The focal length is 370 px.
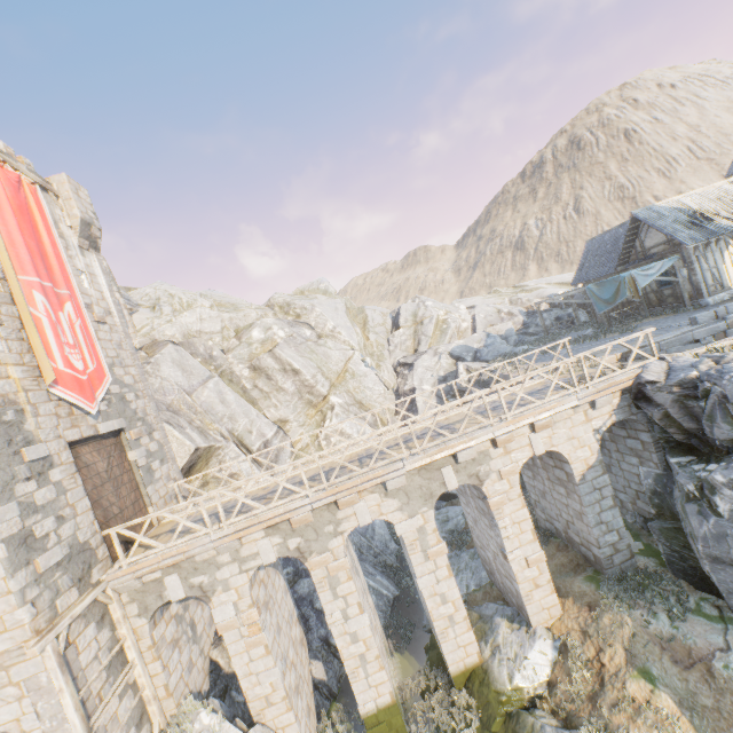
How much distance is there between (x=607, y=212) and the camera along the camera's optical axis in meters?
75.6

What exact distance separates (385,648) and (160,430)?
1286 centimetres

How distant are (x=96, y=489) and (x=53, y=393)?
3298 millimetres

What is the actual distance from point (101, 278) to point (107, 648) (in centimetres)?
1383

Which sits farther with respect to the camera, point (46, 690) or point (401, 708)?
point (401, 708)

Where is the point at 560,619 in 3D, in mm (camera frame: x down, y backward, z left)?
(8215, -11922, -6315)

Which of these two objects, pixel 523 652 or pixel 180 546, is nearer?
pixel 180 546

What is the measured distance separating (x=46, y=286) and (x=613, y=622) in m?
20.5

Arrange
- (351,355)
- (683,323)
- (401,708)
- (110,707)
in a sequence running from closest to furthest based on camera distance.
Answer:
(110,707) < (401,708) < (683,323) < (351,355)

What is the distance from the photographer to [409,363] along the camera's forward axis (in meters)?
30.6

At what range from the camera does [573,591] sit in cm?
1236

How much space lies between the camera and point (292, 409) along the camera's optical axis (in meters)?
26.4

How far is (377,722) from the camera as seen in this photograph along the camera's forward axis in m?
11.4

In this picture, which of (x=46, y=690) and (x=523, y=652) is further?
(x=523, y=652)

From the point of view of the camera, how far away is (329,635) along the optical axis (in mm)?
15258

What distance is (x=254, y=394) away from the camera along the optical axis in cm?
2609

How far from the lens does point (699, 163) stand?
68.8 m

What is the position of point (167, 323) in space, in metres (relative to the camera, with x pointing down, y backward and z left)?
(-2.87, -24.47, 13.27)

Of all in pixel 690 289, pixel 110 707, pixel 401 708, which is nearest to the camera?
pixel 110 707

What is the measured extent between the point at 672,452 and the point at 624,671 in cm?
646

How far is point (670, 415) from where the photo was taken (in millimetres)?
10922

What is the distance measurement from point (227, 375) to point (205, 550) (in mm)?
16661

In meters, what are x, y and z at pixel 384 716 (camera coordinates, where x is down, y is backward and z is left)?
(10.86, -11.38, -0.55)
